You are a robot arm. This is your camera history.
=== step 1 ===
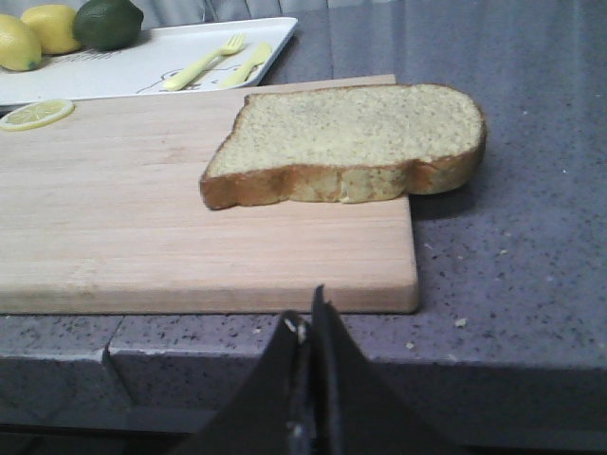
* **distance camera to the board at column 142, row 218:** 24 centimetres.
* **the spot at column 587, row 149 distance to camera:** 27 centimetres.
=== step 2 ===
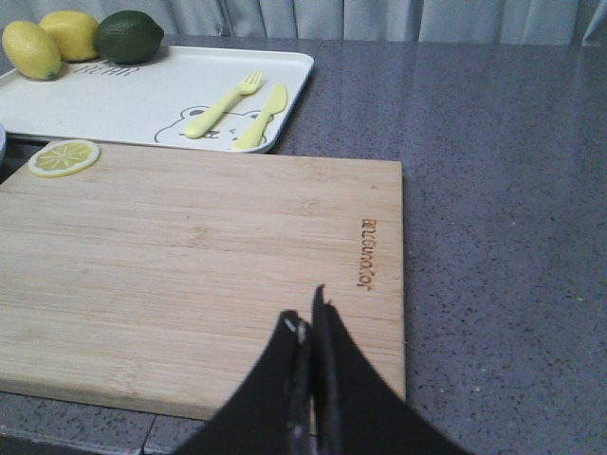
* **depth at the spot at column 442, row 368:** 26 centimetres.
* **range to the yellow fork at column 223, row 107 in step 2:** 51 centimetres.
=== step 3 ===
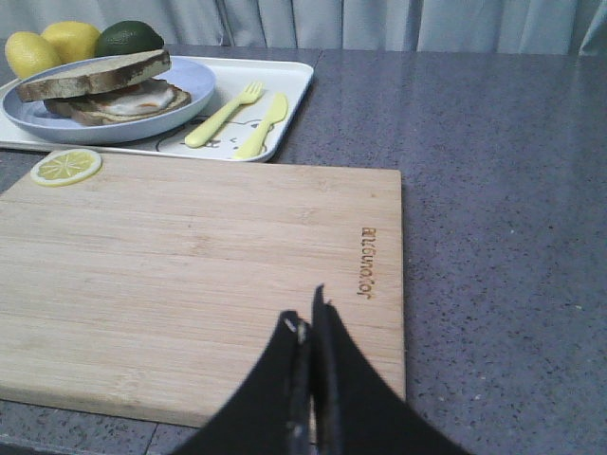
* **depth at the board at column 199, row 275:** 31 centimetres.
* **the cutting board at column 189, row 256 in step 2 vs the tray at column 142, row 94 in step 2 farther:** The tray.
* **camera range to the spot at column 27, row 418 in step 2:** 25 centimetres.
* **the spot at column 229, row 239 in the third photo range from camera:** 34 centimetres.
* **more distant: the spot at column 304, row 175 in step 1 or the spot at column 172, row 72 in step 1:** The spot at column 172, row 72 in step 1.
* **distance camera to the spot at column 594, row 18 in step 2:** 65 centimetres.
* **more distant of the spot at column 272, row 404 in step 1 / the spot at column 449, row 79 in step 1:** The spot at column 449, row 79 in step 1.
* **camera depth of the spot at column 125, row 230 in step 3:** 35 centimetres.
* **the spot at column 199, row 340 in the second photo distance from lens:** 26 centimetres.
